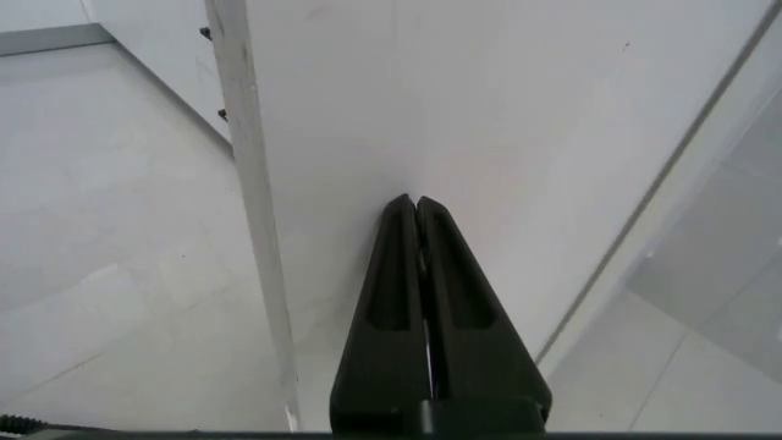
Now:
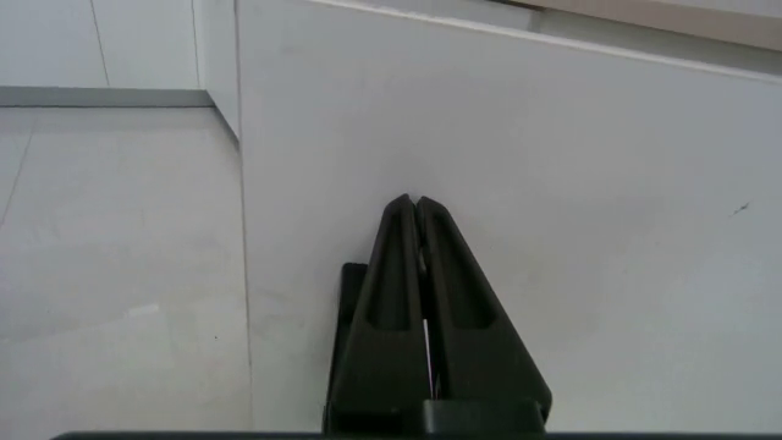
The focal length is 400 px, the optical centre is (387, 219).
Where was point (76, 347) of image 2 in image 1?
[51, 289]
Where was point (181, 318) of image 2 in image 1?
[145, 247]
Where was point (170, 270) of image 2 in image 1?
[120, 209]
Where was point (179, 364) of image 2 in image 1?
[155, 285]
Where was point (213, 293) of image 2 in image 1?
[169, 222]
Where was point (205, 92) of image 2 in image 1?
[99, 25]
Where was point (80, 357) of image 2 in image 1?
[58, 296]
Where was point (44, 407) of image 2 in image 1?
[42, 339]
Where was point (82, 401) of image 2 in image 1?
[75, 329]
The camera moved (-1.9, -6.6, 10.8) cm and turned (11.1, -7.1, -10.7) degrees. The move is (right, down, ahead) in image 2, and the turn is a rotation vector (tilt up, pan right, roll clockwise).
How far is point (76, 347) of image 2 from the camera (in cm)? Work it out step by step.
Same point in image 1: (51, 289)
Lens distortion: small
Without the rotation = (51, 289) rotated by (-11.1, 7.1, 10.7) degrees = (104, 304)
Disparity in y = 304 - 347 = -43 px
Pixels from centre = 304 - 219 = 85 px
Depth = (focal length · move down - pixels from centre · move ahead) / disparity = (400 · (-6.6) - 85 · 10.8) / (-43) = (-2640 - 918) / (-43) = -3558 / (-43) = 82.7 cm
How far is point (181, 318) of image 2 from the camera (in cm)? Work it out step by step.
Same point in image 1: (145, 247)
Lens distortion: small
Without the rotation = (145, 247) rotated by (-11.1, 7.1, 10.7) degrees = (196, 282)
Disparity in y = 282 - 318 = -36 px
Pixels from centre = 282 - 219 = 63 px
Depth = (focal length · move down - pixels from centre · move ahead) / disparity = (400 · (-6.6) - 63 · 10.8) / (-36) = (-2640 - 680.4) / (-36) = -3320.4 / (-36) = 92.2 cm
